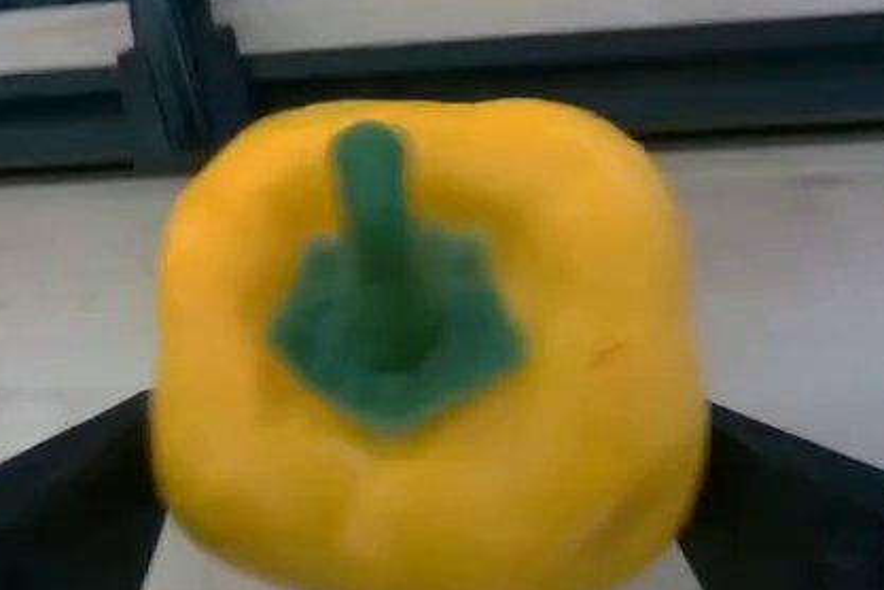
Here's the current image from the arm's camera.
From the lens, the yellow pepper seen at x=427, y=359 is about 8.2 centimeters away.
